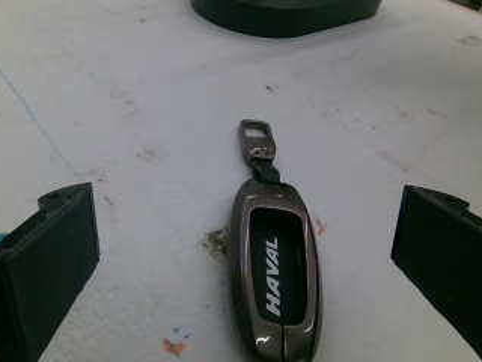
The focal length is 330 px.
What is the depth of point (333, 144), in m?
0.236
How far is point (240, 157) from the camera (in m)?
0.213
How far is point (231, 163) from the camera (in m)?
0.208
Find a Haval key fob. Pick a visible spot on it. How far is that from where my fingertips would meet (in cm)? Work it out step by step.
Where the fingertips would meet: at (240, 202), depth ≈ 11.4 cm
Haval key fob: at (273, 255), depth ≈ 15.3 cm
Ahead = object depth - fingertip depth = 15.3 - 11.4 = 3.9 cm
Right of the fingertips ≈ 1.9 cm
Down from the fingertips ≈ 2.7 cm
Straight-line distance = √(ahead² + right² + down²) = √(3.9² + 1.9² + 2.7²) = 5.1 cm
